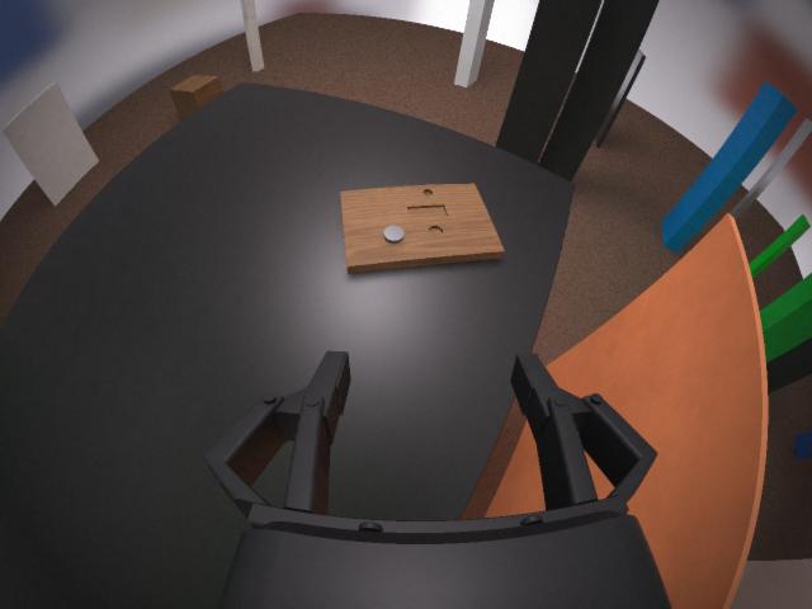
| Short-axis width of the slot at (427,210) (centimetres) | 2 |
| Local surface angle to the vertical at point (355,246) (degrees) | 90 |
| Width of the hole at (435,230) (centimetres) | 2 |
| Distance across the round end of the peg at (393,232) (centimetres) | 3 |
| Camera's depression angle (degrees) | 62 |
